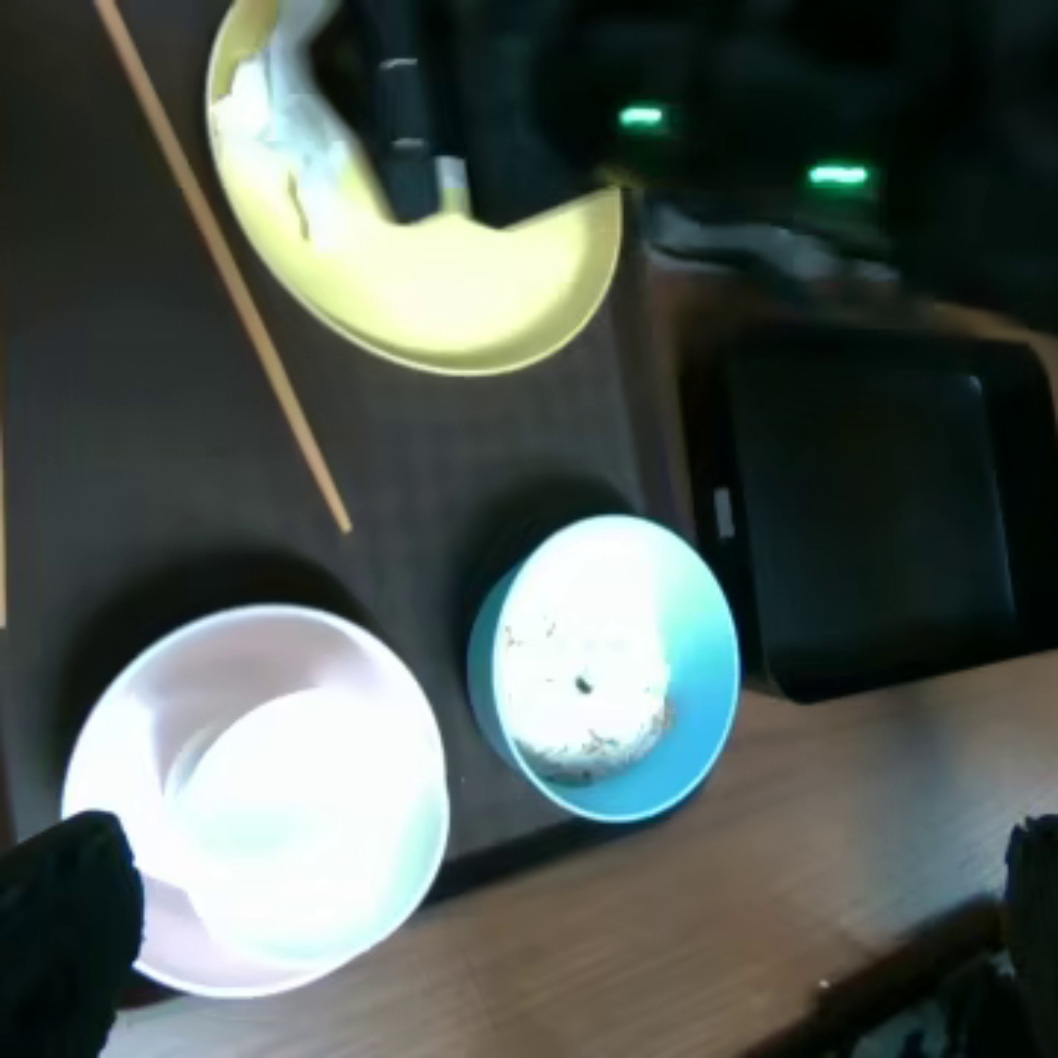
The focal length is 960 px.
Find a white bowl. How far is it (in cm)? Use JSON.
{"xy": [254, 656], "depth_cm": 31.7}
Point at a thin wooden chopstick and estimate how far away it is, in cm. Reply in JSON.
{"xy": [216, 245], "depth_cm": 35.8}
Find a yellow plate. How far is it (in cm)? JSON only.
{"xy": [462, 298], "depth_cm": 41.2}
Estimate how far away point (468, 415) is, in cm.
40.8
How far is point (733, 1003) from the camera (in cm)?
44.7
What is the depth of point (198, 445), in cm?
34.6
